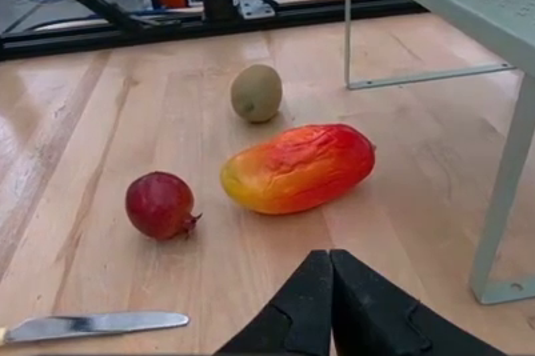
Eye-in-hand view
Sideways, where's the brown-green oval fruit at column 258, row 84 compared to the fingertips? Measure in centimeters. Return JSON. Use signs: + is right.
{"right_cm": -3.9}
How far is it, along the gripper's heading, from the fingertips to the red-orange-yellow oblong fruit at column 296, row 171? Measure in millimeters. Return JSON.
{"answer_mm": 203}
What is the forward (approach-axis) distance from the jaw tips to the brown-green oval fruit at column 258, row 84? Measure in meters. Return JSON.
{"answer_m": 0.347}
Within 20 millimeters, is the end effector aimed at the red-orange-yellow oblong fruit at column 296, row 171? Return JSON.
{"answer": false}
